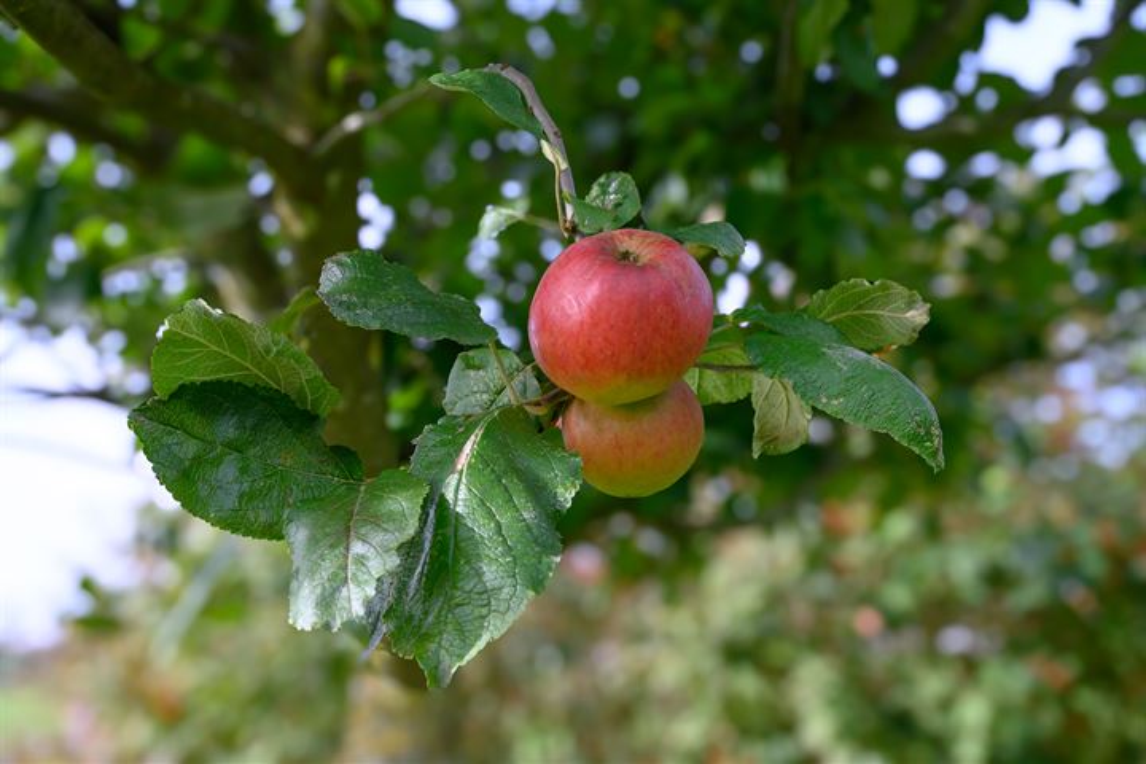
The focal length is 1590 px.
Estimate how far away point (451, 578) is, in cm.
58.3
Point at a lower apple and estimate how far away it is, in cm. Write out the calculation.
Pixel: (635, 441)
Edges: (567, 448), (702, 428)
Span in the image = sqrt((702 - 567)**2 + (448 - 428)**2) = 136 px
Physical span ~ 5.5 cm
Depth = focal length * physical span / span in the image = 1590 * 5.5 / 136 = 64.3 cm
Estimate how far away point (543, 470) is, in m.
0.609
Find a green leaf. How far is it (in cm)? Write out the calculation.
Pixel: (478, 535)
Edges: (427, 678), (526, 414)
Span in the image = sqrt((526 - 427)**2 + (678 - 414)**2) = 282 px
Physical span ~ 10.5 cm
Depth = focal length * physical span / span in the image = 1590 * 10.5 / 282 = 59.2 cm
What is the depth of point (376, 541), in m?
0.575
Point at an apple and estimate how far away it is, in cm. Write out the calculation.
Pixel: (619, 315)
Edges: (537, 362), (702, 271)
Span in the image = sqrt((702 - 537)**2 + (362 - 271)**2) = 188 px
Physical span ~ 7.2 cm
Depth = focal length * physical span / span in the image = 1590 * 7.2 / 188 = 60.9 cm
